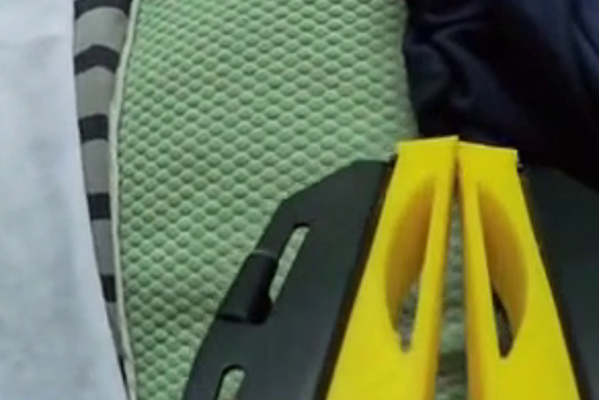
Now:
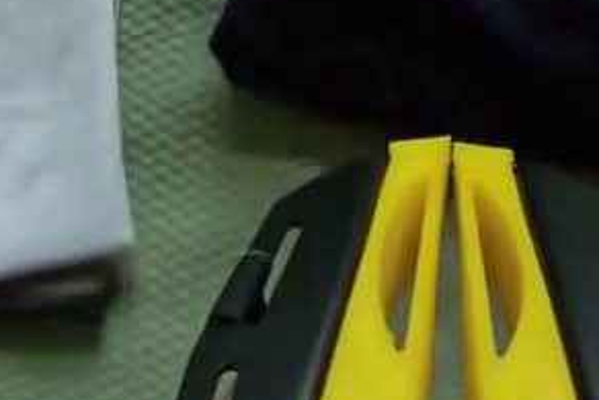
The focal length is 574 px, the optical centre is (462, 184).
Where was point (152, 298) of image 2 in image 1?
out of view
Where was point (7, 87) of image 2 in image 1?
out of view
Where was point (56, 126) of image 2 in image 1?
out of view
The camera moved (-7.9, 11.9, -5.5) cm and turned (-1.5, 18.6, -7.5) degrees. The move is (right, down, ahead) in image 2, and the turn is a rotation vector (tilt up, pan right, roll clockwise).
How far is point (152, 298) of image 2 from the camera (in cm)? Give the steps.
In image 1: out of view, so can't triangulate
Estimated depth ≈ 23.0 cm
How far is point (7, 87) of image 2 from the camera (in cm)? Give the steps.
In image 1: out of view, so can't triangulate
Estimated depth ≈ 20.8 cm
